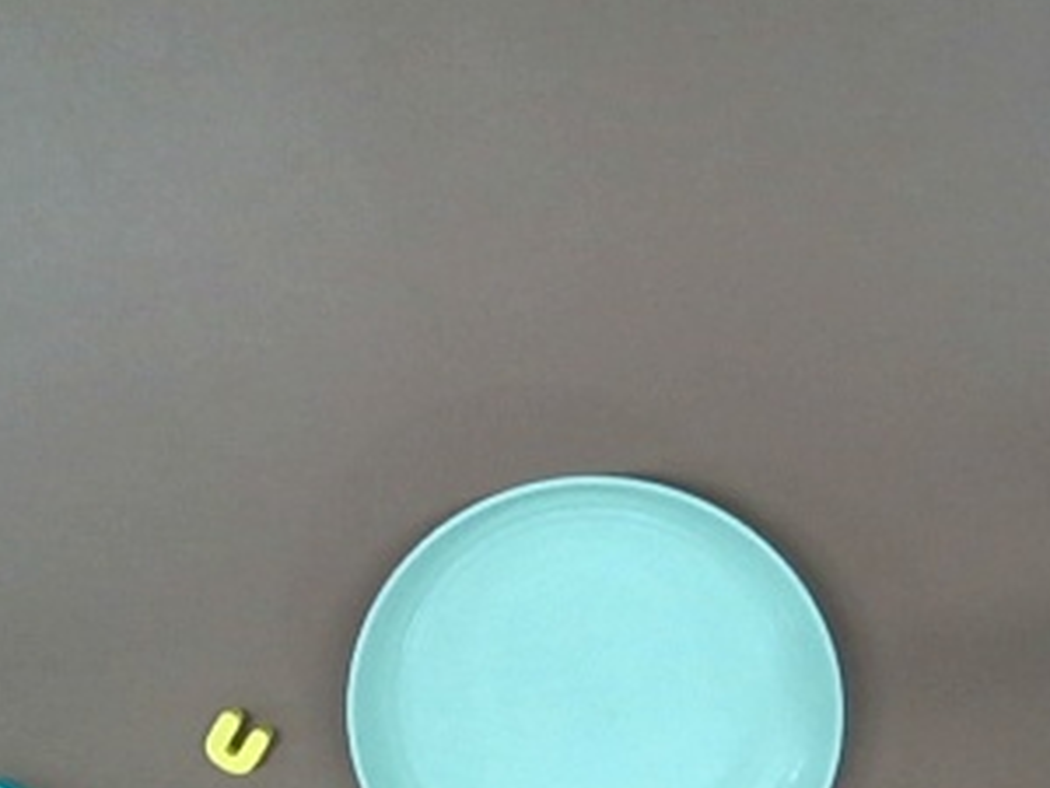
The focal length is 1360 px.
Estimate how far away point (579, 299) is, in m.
0.528
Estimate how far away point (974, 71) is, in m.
0.504
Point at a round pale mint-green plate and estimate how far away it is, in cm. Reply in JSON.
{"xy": [596, 681], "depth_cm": 56.0}
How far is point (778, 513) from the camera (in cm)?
54.4
